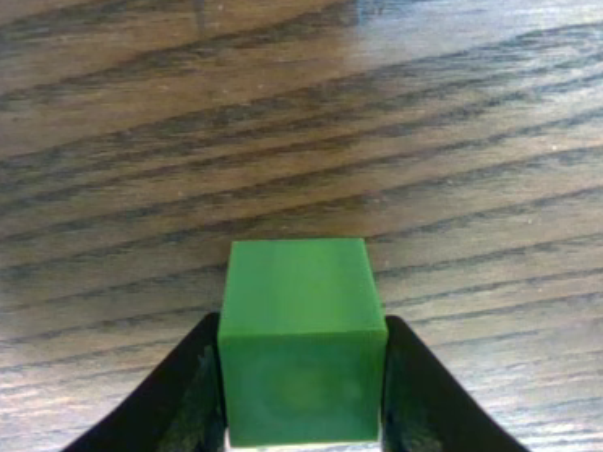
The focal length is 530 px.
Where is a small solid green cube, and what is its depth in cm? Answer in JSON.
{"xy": [302, 331], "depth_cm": 8.1}
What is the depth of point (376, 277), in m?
0.109
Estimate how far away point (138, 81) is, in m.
0.089
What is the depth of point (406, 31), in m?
0.088
